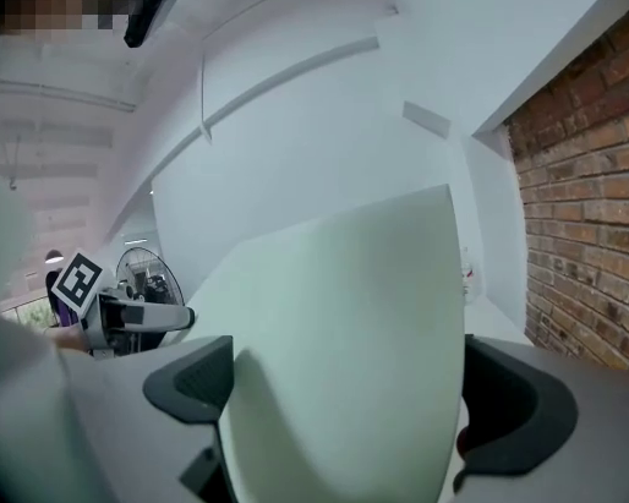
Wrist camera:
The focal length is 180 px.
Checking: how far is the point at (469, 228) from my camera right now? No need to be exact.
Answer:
It's 63cm away.
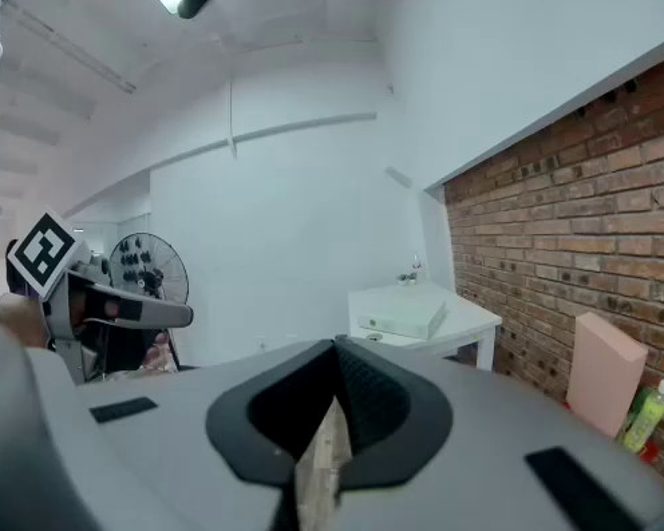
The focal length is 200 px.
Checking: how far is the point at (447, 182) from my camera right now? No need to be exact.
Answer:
It's 123cm away.
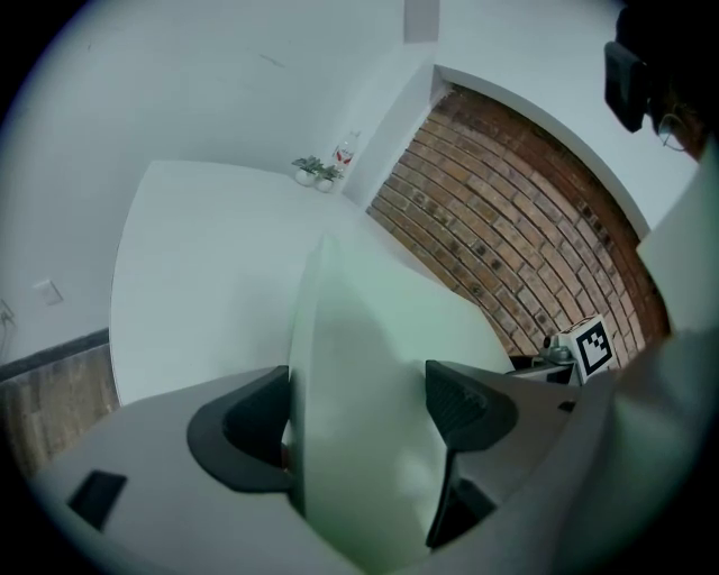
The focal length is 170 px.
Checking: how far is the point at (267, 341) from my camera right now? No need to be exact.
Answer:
It's 12cm away.
